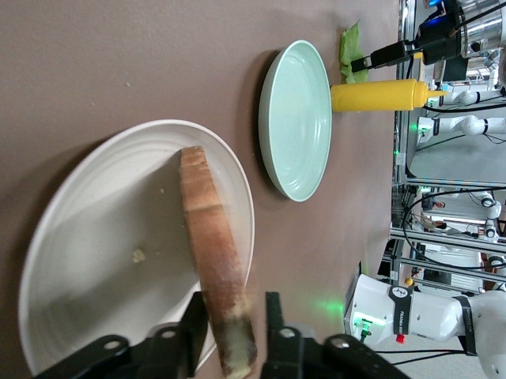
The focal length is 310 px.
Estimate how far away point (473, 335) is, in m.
0.721
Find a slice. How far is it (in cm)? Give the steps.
Pixel: (211, 241)
Opposite edges: (196, 267), (238, 257)
Size in pixels = √((238 - 196)² + (267 - 257)²) = 43 px
Real size ≈ 2.1 cm
Depth = focal length · real size / size in pixels = 310 · 2.1 / 43 = 15.1 cm
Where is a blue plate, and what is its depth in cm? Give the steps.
Pixel: (296, 108)
Opposite edges: (291, 199), (298, 41)
Size in pixels = √((298 - 291)² + (199 - 41)²) = 158 px
Real size ≈ 19.0 cm
Depth = focal length · real size / size in pixels = 310 · 19.0 / 158 = 37.3 cm
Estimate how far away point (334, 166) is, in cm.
60.5
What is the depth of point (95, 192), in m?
0.176
